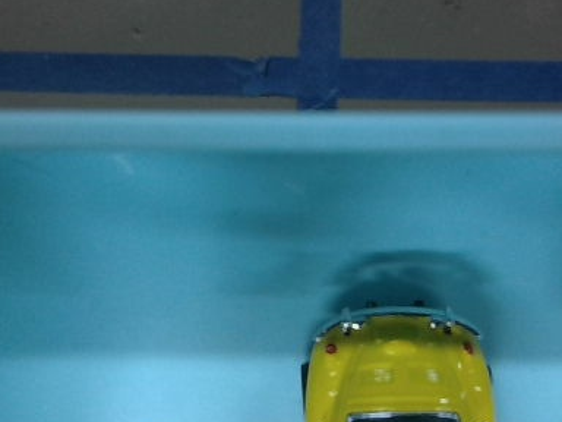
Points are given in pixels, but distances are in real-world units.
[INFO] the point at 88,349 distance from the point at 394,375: 8.9 centimetres
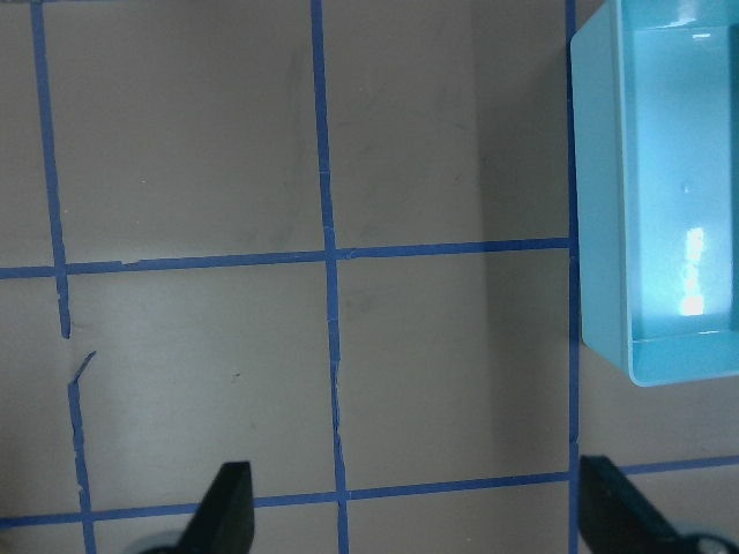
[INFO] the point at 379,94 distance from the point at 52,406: 42.6 centimetres
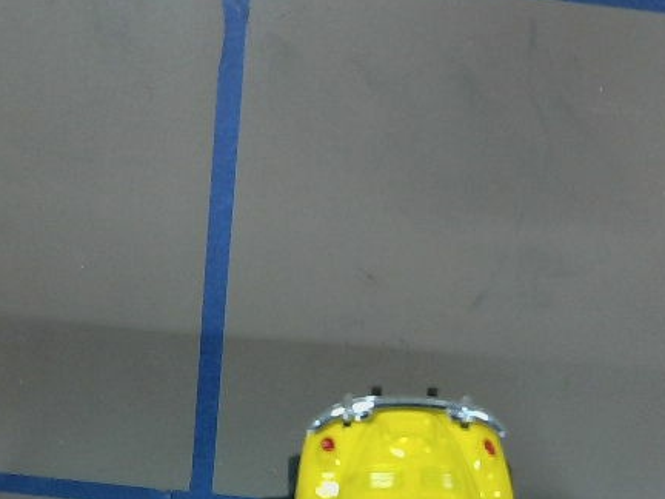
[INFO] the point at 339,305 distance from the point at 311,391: 4.2 centimetres
